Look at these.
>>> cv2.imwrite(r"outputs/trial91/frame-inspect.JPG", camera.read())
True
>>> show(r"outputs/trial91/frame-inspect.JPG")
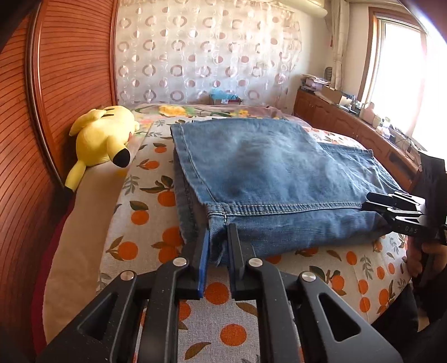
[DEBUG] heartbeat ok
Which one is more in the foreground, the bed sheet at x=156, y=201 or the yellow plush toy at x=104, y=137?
The bed sheet.
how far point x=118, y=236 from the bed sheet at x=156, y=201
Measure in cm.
About 6.0 cm, straight-line.
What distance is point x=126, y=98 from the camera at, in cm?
Around 158.1 cm.
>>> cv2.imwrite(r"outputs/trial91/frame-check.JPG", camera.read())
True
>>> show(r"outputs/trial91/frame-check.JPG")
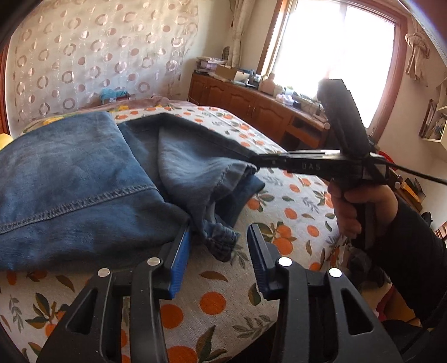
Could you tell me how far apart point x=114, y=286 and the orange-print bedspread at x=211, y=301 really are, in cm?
Close to 8.3 cm.
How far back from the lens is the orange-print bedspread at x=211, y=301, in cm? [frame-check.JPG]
Looks like 11.5 cm.
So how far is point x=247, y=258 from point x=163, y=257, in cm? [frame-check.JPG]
Best guess: 9.7 cm.
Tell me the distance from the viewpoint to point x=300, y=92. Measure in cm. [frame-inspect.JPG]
About 181.4 cm.
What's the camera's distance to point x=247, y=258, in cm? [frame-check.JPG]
15.3 cm or so.
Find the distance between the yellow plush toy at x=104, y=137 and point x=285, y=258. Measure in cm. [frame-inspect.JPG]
Around 58.7 cm, point to point.
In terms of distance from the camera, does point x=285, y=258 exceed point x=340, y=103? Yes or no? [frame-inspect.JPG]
no
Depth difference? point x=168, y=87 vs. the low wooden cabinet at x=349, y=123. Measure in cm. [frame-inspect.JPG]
42.9 cm more distance.
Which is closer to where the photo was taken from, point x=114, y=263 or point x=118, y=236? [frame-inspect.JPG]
Point x=114, y=263 is closer.
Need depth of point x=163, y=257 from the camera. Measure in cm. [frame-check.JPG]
Around 8.0 cm.
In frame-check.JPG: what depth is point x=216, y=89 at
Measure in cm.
Maybe 163.9 cm.
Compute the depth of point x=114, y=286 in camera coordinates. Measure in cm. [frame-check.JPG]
Approximately 6.0 cm.
